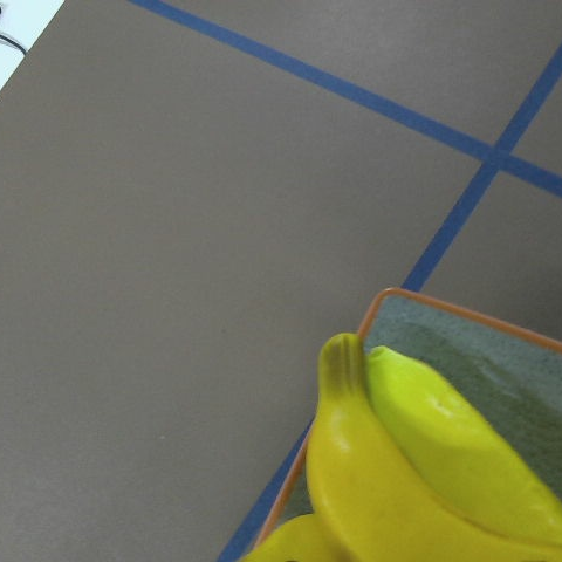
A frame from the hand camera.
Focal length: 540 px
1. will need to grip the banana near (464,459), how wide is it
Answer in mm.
The banana near (464,459): about 31 mm.
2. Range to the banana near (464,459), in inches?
7.4 in.
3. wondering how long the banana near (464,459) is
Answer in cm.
About 8.8 cm.
